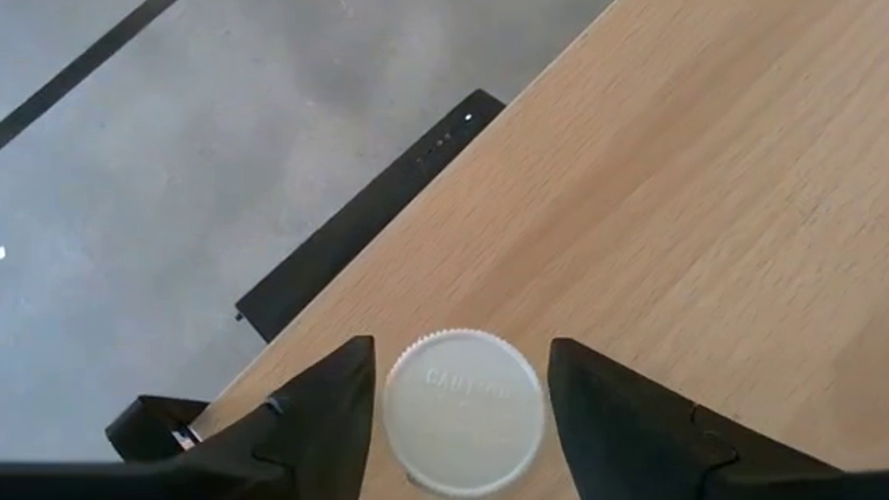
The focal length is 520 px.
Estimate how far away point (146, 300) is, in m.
1.194
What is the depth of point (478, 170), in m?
0.156
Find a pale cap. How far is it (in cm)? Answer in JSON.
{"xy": [465, 413], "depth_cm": 8.1}
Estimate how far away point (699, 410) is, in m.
0.074
